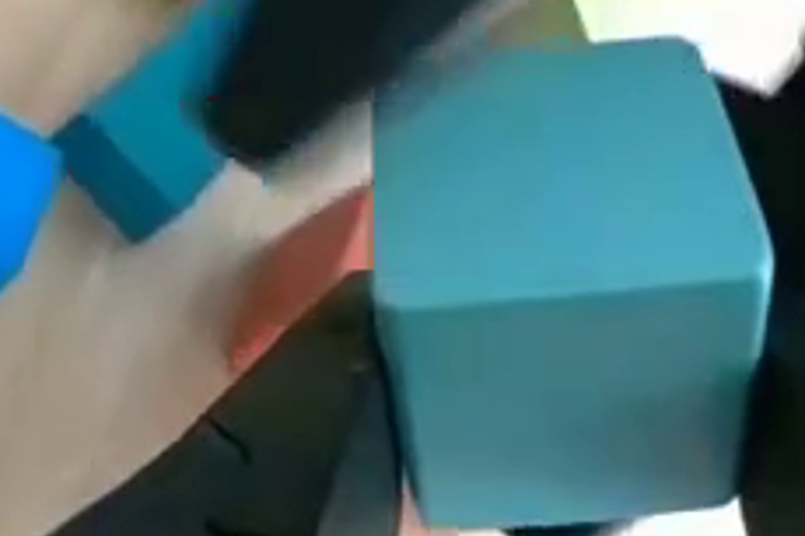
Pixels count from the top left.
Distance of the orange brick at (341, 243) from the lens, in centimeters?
18.9 centimeters
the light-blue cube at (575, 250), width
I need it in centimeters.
2.9 centimeters
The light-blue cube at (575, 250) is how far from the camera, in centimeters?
8.5 centimeters
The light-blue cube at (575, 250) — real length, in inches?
1.6 inches
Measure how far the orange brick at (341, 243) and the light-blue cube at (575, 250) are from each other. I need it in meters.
0.108 meters
